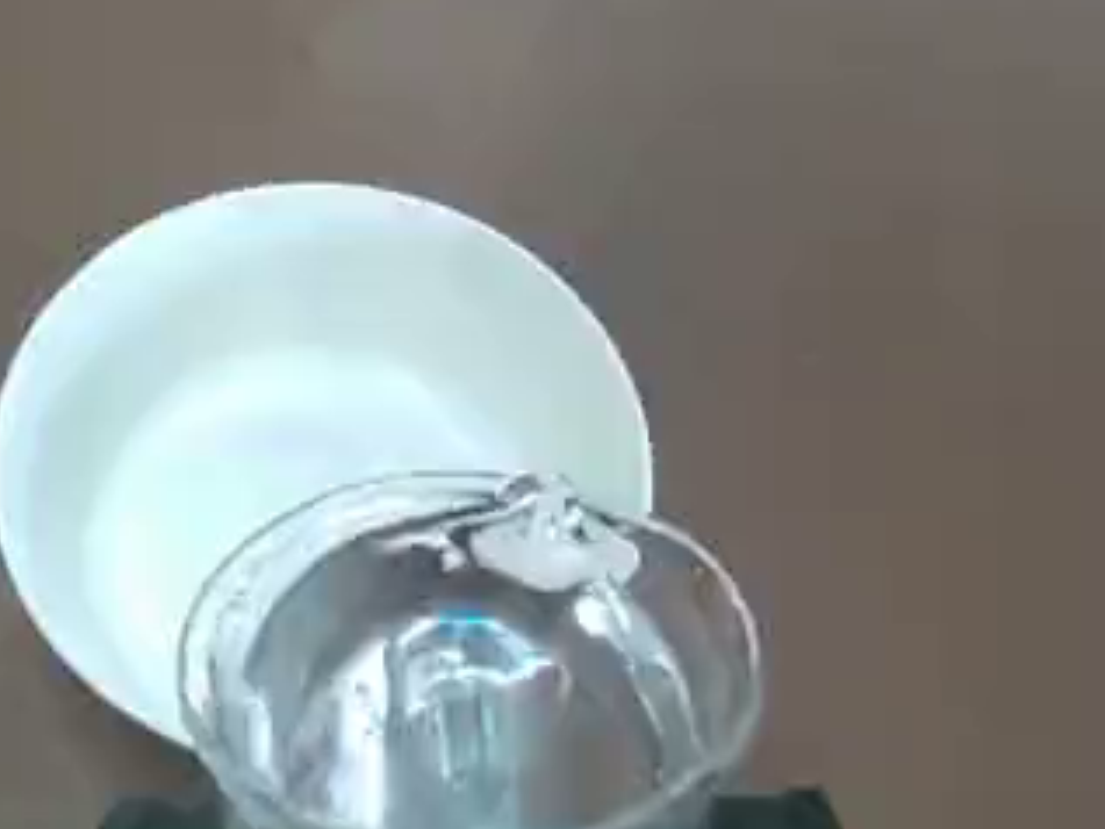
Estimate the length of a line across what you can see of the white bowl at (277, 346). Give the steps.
Actual size ≈ 11.7 cm
Opposite edges: (5, 558), (562, 285)
Size in pixels = sqrt((562 - 5)^2 + (558 - 285)^2) = 620 px
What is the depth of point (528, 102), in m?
0.36
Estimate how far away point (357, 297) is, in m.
0.29
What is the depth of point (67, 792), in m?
0.25
